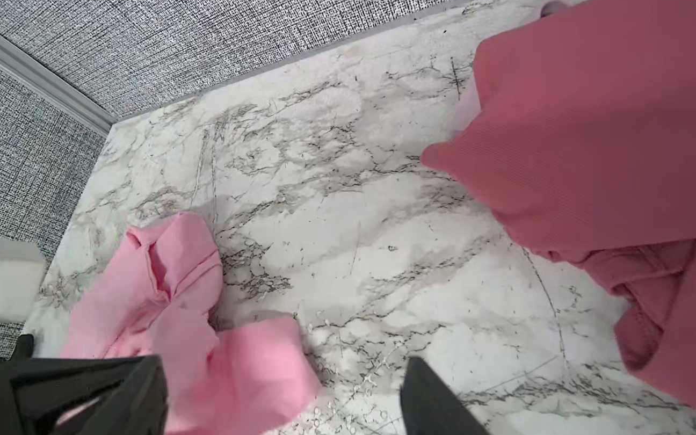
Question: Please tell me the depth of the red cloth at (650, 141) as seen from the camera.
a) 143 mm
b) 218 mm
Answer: b)

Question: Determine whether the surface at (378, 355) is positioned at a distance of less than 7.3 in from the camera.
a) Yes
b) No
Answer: b)

